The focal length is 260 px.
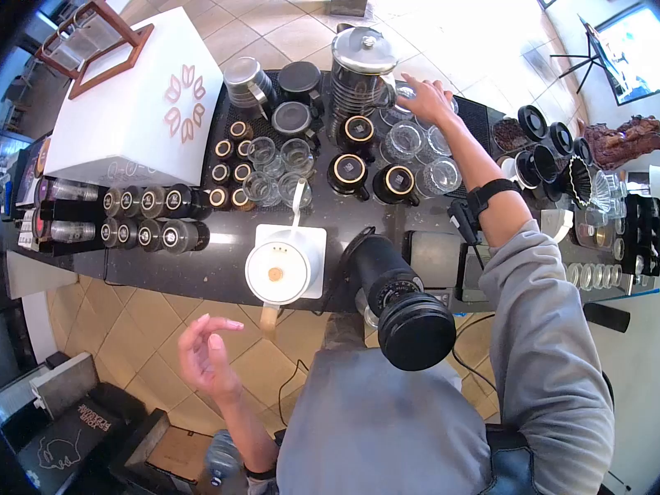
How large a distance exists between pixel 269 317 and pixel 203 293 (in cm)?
28.6

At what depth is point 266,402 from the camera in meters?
1.505

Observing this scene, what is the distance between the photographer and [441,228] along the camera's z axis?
0.572m

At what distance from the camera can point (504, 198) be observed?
26.6cm

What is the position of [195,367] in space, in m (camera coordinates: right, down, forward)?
(-0.149, 0.130, 0.229)

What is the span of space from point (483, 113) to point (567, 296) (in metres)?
0.630

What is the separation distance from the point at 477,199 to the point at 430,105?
0.207 meters

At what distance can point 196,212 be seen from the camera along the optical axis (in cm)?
52.9

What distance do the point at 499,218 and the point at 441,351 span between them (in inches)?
7.19

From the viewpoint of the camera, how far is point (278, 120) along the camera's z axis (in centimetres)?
45.2

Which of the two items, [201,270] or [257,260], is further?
[201,270]

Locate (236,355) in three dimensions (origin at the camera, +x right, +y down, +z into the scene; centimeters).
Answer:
(-58.7, 66.8, 141.3)

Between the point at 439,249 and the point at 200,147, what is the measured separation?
0.610 m

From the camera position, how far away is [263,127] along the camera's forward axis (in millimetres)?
540

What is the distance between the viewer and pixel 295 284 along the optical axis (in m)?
0.376

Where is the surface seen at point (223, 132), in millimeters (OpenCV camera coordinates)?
(-266, -282, 541)

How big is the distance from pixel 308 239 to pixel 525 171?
1.901ft

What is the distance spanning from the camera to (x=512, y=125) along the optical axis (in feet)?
1.771

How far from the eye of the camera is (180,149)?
40.9 cm

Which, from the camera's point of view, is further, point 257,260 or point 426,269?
point 426,269
